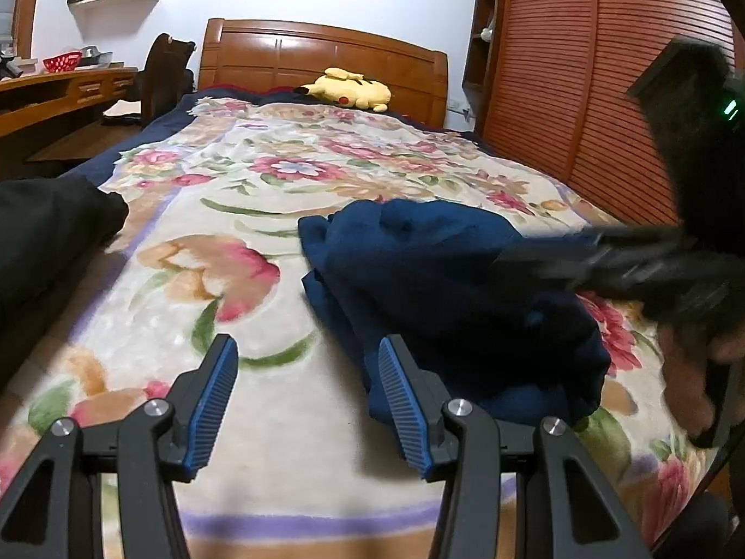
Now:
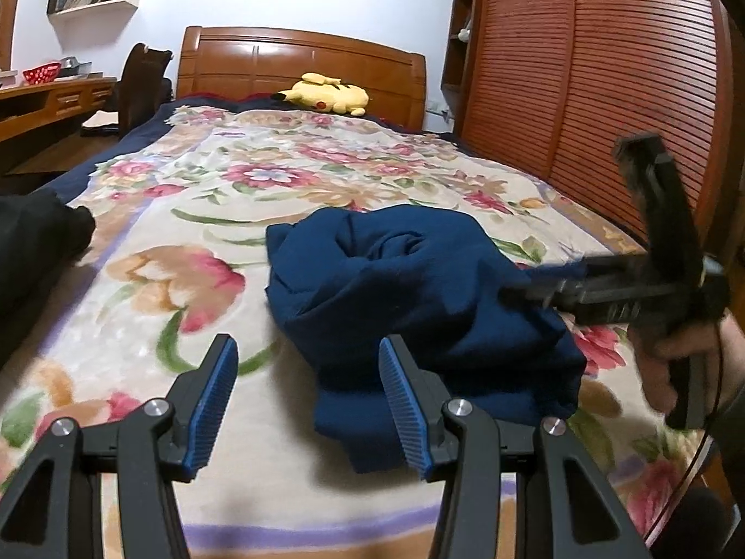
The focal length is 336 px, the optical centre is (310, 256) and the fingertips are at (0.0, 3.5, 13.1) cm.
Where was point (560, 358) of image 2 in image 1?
[586, 356]
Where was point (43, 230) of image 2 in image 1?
[77, 214]
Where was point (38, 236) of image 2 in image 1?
[72, 220]
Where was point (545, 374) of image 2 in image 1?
[567, 373]
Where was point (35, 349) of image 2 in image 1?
[64, 336]
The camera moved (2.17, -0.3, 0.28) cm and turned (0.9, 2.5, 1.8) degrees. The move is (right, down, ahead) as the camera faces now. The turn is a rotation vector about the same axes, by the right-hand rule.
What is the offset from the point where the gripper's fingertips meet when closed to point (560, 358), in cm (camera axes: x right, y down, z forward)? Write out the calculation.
Same point in image 1: (586, 356)
Lens distortion: too large to triangulate
Estimated depth ≈ 17.3 cm
Right of the camera ≈ 17.0 cm
Down from the camera ≈ 6.9 cm
From the fingertips = (right, down, depth) - fingertips = (17.0, 6.9, 17.3) - (0.0, 3.5, 13.1) = (17.0, 3.4, 4.2) cm
Between the fingers? no
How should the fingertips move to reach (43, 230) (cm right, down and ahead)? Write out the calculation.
Same point in image 1: (77, 214)
Lens distortion: too large to triangulate
Estimated depth ≈ 20.8 cm
Right of the camera ≈ -21.6 cm
Down from the camera ≈ -2.1 cm
From the fingertips = (right, down, depth) - fingertips = (-21.6, -2.1, 20.8) - (0.0, 3.5, 13.1) = (-21.6, -5.6, 7.7) cm
Between the fingers? no
